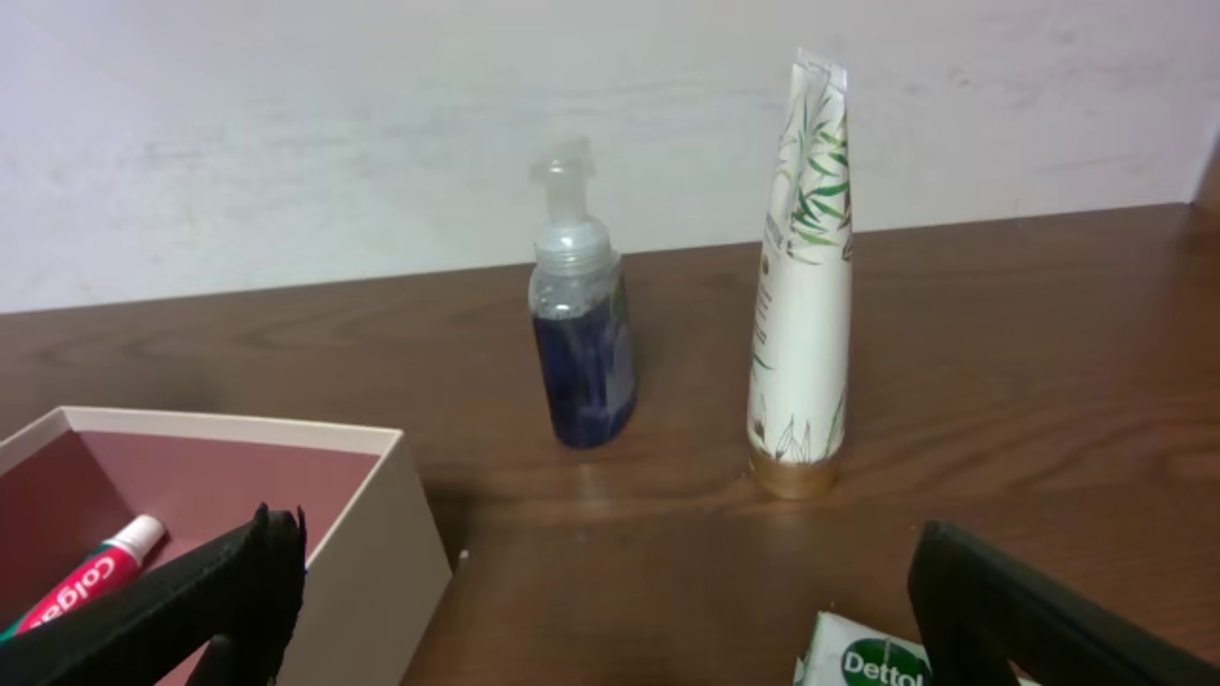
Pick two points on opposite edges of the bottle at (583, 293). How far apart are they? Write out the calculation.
Real size: about 5.1 cm
Endpoints: (531, 303), (621, 286)
Apparent size = sqrt((621 - 531)^2 + (303 - 286)^2) = 92 px
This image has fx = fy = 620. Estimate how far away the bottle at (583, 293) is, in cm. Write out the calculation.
Distance from the camera = focal length * real size / apparent size = 620 * 5.1 / 92 = 34.4 cm
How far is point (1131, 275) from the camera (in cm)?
47.8
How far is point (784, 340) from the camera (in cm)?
27.7
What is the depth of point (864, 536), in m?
0.30
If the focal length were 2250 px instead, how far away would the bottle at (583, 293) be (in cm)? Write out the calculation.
Distance from the camera = focal length * real size / apparent size = 2250 * 5.1 / 92 = 124.7 cm
